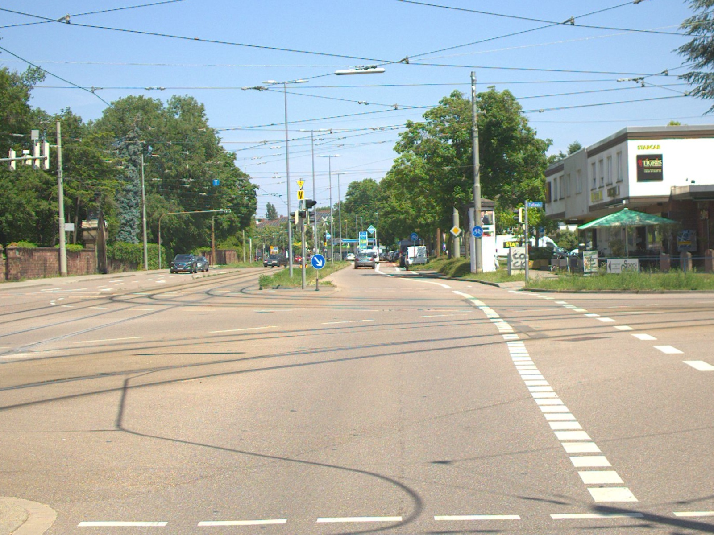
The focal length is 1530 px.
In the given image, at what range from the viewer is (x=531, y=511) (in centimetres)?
883

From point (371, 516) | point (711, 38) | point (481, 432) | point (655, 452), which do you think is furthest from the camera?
point (711, 38)

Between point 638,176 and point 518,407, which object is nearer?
point 518,407

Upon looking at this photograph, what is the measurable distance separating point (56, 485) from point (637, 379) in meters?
8.61

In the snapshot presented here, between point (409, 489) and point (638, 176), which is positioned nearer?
point (409, 489)

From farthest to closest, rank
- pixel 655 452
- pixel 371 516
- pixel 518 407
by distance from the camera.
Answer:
1. pixel 518 407
2. pixel 655 452
3. pixel 371 516

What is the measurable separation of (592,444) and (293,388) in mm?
5713

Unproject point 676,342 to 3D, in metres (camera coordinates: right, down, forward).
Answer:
(4.83, 1.13, 23.07)

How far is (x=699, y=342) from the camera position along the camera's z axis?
74.5ft

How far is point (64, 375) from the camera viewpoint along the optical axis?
1915cm

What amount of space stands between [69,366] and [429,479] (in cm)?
1146

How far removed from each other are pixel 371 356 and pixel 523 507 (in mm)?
12394

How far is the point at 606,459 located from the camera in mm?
10815

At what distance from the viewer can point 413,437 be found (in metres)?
12.2

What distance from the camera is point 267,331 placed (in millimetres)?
28329

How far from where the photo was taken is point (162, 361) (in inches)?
838

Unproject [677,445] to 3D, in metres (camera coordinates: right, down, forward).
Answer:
(2.41, 1.33, 11.46)

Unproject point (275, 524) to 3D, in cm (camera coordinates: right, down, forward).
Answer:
(-45, 142, 852)

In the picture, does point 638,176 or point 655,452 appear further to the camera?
point 638,176

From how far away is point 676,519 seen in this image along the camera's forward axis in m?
8.48

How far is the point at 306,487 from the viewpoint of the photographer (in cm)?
983

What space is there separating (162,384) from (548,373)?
453 cm

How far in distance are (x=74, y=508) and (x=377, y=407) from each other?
571cm
